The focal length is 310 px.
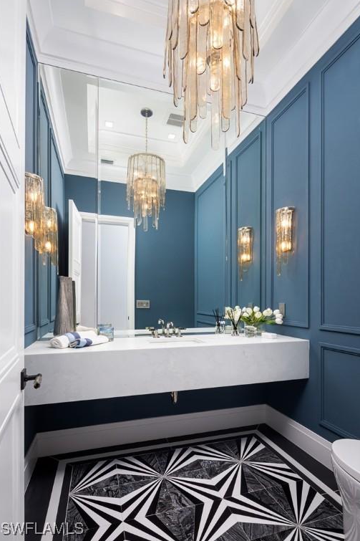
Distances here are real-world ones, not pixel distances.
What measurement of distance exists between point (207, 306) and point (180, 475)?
122 cm

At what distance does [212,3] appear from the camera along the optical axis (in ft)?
4.64

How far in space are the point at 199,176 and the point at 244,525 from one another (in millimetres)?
2336

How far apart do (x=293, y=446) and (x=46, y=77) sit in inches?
126

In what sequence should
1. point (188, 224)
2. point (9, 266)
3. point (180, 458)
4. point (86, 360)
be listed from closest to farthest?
1. point (9, 266)
2. point (86, 360)
3. point (180, 458)
4. point (188, 224)

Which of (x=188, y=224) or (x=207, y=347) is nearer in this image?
(x=207, y=347)

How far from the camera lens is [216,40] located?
4.78ft

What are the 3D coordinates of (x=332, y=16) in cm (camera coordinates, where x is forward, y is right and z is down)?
(195, 97, -162)

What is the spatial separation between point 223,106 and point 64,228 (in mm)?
1344

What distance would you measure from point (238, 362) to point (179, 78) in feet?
5.72

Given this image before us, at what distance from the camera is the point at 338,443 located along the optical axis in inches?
52.4

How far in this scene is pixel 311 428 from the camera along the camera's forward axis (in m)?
2.17

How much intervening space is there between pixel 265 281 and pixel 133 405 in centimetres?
148

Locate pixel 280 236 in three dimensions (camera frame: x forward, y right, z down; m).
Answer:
(2.46, 0.80, -0.27)

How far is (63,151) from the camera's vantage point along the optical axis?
227 centimetres

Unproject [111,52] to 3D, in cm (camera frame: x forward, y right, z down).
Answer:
(226, -51, -161)

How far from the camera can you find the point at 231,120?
280 centimetres

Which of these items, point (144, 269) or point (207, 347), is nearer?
point (207, 347)

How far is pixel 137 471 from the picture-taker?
201 cm

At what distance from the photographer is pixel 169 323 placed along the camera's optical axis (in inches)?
96.7

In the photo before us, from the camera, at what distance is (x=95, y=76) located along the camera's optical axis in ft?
7.43

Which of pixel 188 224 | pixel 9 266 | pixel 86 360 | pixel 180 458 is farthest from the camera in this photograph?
pixel 188 224
